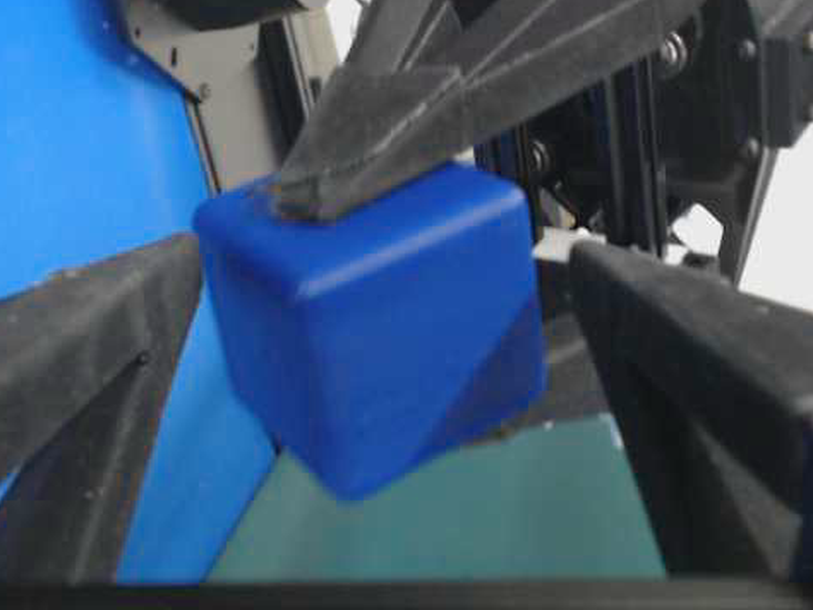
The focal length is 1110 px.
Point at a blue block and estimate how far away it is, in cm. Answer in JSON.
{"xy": [381, 328], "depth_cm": 15.6}
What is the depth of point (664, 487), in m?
0.12
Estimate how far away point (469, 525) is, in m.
0.71
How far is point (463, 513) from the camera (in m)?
0.72
